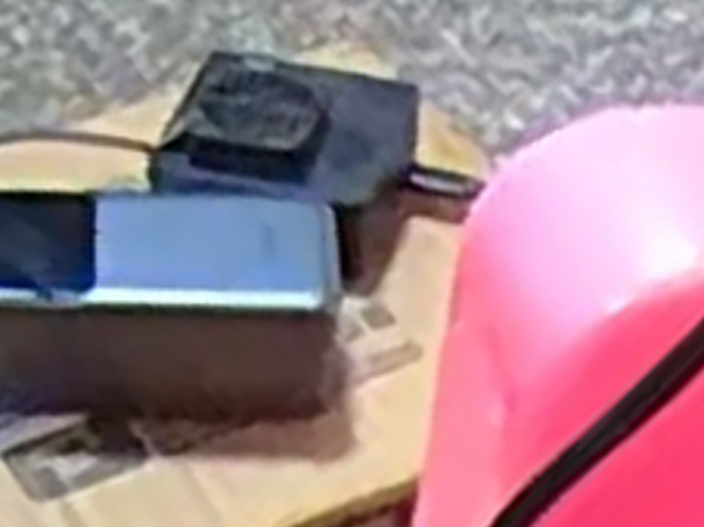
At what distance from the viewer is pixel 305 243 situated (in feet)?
2.263

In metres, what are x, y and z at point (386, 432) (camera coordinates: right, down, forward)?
(0.010, 0.052, 0.690)

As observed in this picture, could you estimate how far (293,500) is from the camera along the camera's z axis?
2.204 feet

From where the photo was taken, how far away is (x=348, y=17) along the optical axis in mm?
1345

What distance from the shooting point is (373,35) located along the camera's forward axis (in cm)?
133.2

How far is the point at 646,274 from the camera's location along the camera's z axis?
1.237 feet

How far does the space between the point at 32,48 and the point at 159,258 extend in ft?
2.193

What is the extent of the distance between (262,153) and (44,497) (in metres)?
0.141

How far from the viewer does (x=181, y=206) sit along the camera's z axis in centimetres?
70.2

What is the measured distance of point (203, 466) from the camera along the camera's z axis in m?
0.681

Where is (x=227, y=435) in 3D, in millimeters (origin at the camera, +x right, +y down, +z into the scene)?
(-39, 54, 689)

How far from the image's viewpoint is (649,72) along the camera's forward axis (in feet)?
4.278

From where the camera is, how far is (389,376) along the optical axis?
2.335ft

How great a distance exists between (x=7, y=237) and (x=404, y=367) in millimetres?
135

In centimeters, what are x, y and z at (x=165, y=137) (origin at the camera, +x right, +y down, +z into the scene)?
(-6.5, -4.4, 76.9)
